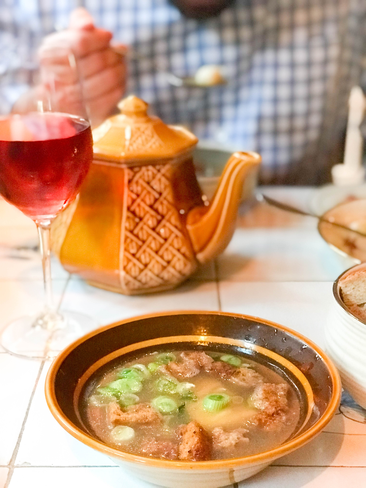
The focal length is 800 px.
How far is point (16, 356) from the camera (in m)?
0.608
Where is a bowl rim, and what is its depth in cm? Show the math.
Position in the image: (206, 463)
Opposite edges: (47, 402), (335, 410)
Size in the image = sqrt((335 - 47)^2 + (410 - 402)^2) = 288 px
Physical size ≈ 16.7 cm
Distance from the camera = focal length * physical size / size in the image = 800 * 16.7 / 288 = 46.4 cm
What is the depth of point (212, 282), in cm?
73.1
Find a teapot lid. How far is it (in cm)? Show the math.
Position in the image: (138, 135)
Opposite edges: (93, 132), (197, 139)
Size in the image = sqrt((197 - 93)^2 + (139 - 132)^2) = 104 px
Physical size ≈ 8.8 cm
Distance from the camera = focal length * physical size / size in the image = 800 * 8.8 / 104 = 67.7 cm
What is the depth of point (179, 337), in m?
0.576
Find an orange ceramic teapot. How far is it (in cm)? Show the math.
Position in the image: (146, 207)
Opposite edges: (85, 278), (196, 138)
Size in the image = sqrt((196 - 85)^2 + (278 - 138)^2) = 179 px
Physical size ≈ 15.3 cm
Distance from the camera = focal length * physical size / size in the image = 800 * 15.3 / 179 = 68.4 cm
